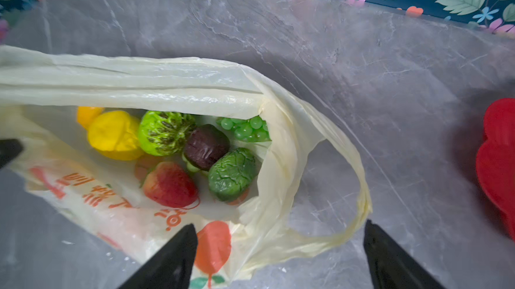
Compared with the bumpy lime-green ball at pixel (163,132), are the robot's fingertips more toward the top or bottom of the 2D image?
bottom
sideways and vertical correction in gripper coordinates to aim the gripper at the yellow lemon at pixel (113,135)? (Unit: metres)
0.217 metres left and 0.044 metres down
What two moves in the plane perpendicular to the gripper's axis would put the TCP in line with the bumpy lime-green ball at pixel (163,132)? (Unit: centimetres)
14.9 centimetres left and 4.1 centimetres down
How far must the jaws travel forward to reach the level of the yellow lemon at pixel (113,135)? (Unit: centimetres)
16.8 centimetres
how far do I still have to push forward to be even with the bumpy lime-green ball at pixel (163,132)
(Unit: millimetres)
168 millimetres
